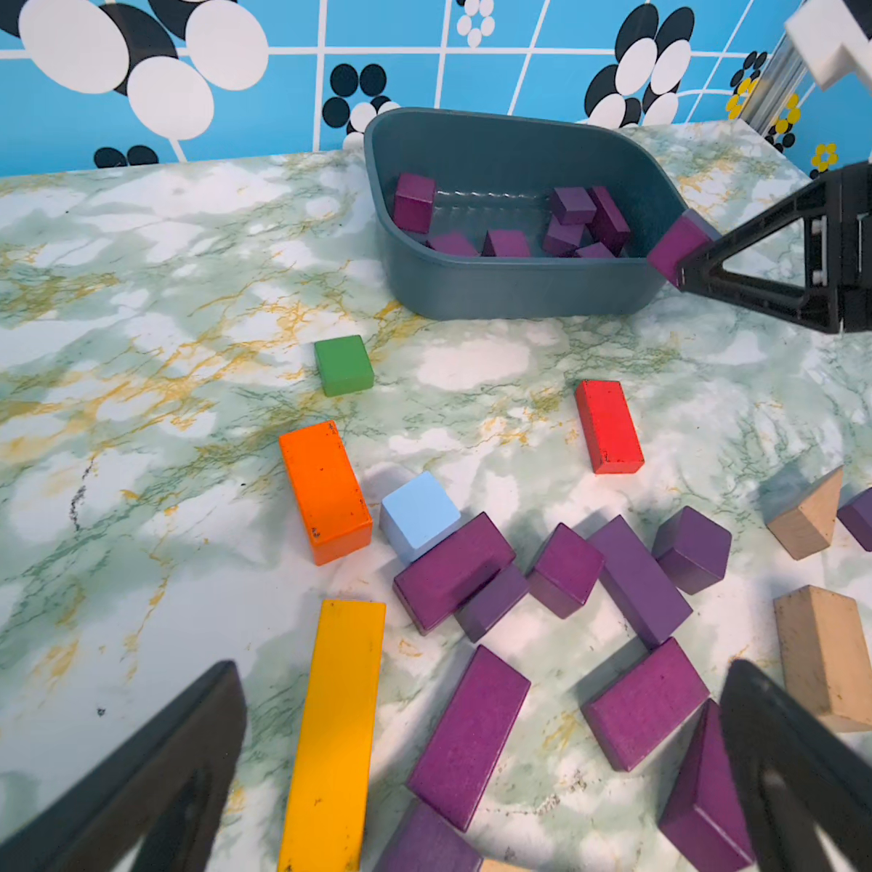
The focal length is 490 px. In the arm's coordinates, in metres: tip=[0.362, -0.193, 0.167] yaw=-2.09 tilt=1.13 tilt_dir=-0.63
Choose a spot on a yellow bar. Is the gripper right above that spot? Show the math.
Yellow bar: pixel (336, 738)
Spot straight below the gripper: (398, 751)
Offset right in the picture ≈ -0.027 m
Offset up in the picture ≈ 0.003 m
Picture right, in the arm's axes = (cos(yaw), sin(yaw)) = (cos(-2.09), sin(-2.09)) = (-0.496, -0.868)
Picture up, in the arm's axes = (-sin(yaw), cos(yaw)) = (0.868, -0.496)
Move = offset right × picture right + offset up × picture up = -0.027 × (-0.496, -0.868) + 0.003 × (0.868, -0.496) = (0.016, 0.022) m
Target = tip + move = (0.362, -0.193) + (0.016, 0.022) = (0.378, -0.171) m
Distance to move = √(0.016² + 0.022²) = 0.027 m
Lined up (within 0.02 m)? 0.027 ≥ 0.02, so no
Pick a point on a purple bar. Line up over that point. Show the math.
Purple bar: pixel (468, 735)
Spot straight below the gripper: (398, 751)
Offset right in the picture ≈ 0.028 m
Offset up in the picture ≈ 0.005 m
Picture right, in the arm's axes = (cos(yaw), sin(yaw)) = (cos(-2.09), sin(-2.09)) = (-0.496, -0.868)
Picture up, in the arm's axes = (-sin(yaw), cos(yaw)) = (0.868, -0.496)
Move = offset right × picture right + offset up × picture up = 0.028 × (-0.496, -0.868) + 0.005 × (0.868, -0.496) = (-0.010, -0.027) m
Target = tip + move = (0.362, -0.193) + (-0.010, -0.027) = (0.352, -0.220) m
Distance to move = √((-0.010)² + (-0.027)²) = 0.029 m
Lined up before moving (within 0.02 m)? 0.029 ≥ 0.02, so no
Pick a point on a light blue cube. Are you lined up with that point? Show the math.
Light blue cube: pixel (418, 514)
Spot straight below the gripper: (398, 751)
Offset right in the picture ≈ 0.000 m
Offset up in the picture ≈ 0.091 m
Picture right, in the arm's axes = (cos(yaw), sin(yaw)) = (cos(-2.09), sin(-2.09)) = (-0.496, -0.868)
Picture up, in the arm's axes = (-sin(yaw), cos(yaw)) = (0.868, -0.496)
Move = offset right × picture right + offset up × picture up = 0.000 × (-0.496, -0.868) + 0.091 × (0.868, -0.496) = (0.079, -0.045) m
Target = tip + move = (0.362, -0.193) + (0.079, -0.045) = (0.441, -0.238) m
Distance to move = √(0.079² + (-0.045)²) = 0.091 m
Lined up (within 0.02 m)? 0.091 ≥ 0.02, so no
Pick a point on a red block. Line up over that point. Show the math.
Red block: pixel (607, 425)
Spot straight below the gripper: (398, 751)
Offset right in the picture ≈ 0.120 m
Offset up in the picture ≈ 0.167 m
Picture right, in the arm's axes = (cos(yaw), sin(yaw)) = (cos(-2.09), sin(-2.09)) = (-0.496, -0.868)
Picture up, in the arm's axes = (-sin(yaw), cos(yaw)) = (0.868, -0.496)
Move = offset right × picture right + offset up × picture up = 0.120 × (-0.496, -0.868) + 0.167 × (0.868, -0.496) = (0.085, -0.187) m
Target = tip + move = (0.362, -0.193) + (0.085, -0.187) = (0.447, -0.380) m
Distance to move = √(0.085² + (-0.187)²) = 0.205 m
Lined up before moving (within 0.02 m)? 0.205 ≥ 0.02, so no
